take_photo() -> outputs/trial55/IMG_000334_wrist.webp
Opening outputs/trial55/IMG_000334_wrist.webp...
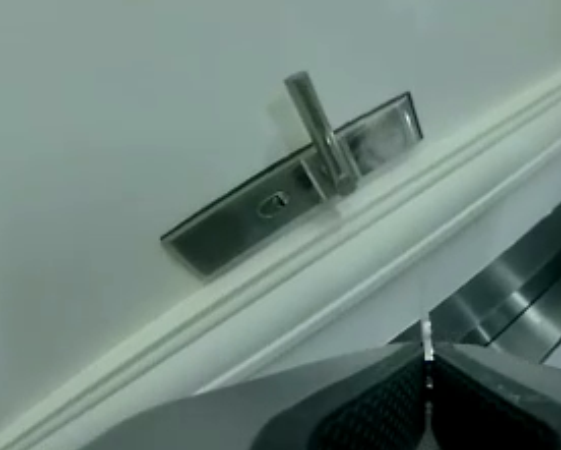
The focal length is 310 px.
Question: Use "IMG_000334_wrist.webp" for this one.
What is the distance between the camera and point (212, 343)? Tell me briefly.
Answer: Roughly 15.9 inches from the viewpoint.

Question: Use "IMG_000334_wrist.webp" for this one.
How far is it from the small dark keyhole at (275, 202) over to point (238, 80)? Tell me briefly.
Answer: Straight line: 5.3 inches.

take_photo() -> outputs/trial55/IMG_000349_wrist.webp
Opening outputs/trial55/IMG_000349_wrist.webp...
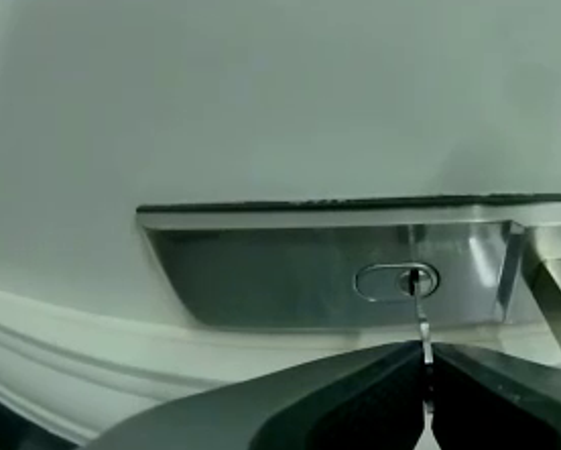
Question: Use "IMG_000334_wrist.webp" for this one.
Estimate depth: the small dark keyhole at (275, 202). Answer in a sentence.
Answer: The depth is 14.2 inches.

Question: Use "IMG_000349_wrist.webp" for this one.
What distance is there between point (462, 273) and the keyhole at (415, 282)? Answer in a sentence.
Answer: It comes to 0.9 inches.

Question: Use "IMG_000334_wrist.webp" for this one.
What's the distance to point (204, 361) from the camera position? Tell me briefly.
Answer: Around 16.0 inches.

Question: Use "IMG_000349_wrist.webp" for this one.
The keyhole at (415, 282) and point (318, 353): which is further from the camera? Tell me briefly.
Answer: Looks like point (318, 353).

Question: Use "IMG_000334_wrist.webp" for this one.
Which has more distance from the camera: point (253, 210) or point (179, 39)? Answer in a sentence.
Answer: Point (253, 210) is further.

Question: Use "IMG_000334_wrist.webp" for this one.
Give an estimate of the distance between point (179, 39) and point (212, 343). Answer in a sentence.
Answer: I'd say 13.2 inches.

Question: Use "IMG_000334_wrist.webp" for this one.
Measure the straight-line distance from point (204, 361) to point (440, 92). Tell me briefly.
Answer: Roughly 18.1 inches.

